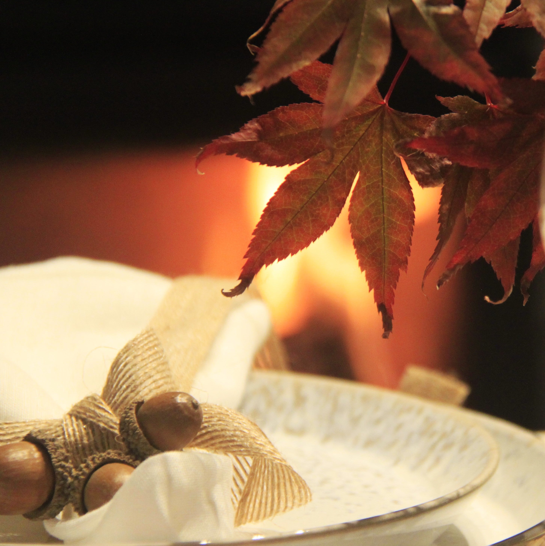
Question: What is the direct line distance between the japanese maple leaf located at 332,183 and the leaf stem located at 396,79? (Unit: centimetres)
Answer: 3.1

Question: Where along the depth axis is the japanese maple leaf located at 332,183, counting from the camera? (Unit: centimetres)
Answer: 22.6

Question: Does the shiny acorn nut located at 170,420 lie beyond 50 cm of the camera?
Answer: No

Question: Find the distance between the surface at 341,20 and the shiny acorn nut located at 170,420. (Unit: centimetres)
Answer: 10.4

Question: Is the separation between the surface at 387,151 and the camera under 12 cm?
Answer: No

Question: How far does the surface at 387,151 sit from the surface at 307,233? (Unit: centimetres)
Answer: 3.0

